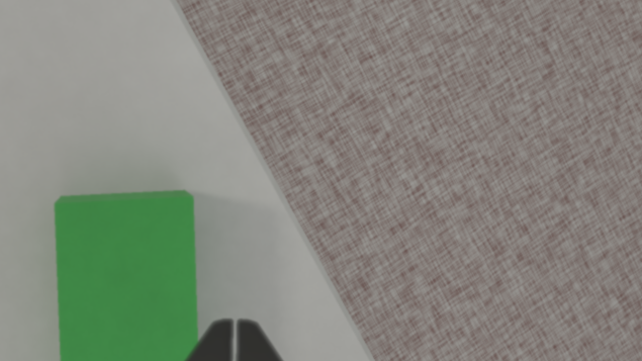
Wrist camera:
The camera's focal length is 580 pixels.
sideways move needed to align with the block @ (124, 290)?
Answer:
2.8 centimeters left, more or less.
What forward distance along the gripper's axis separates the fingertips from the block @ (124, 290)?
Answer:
Looks like 3.3 centimeters.
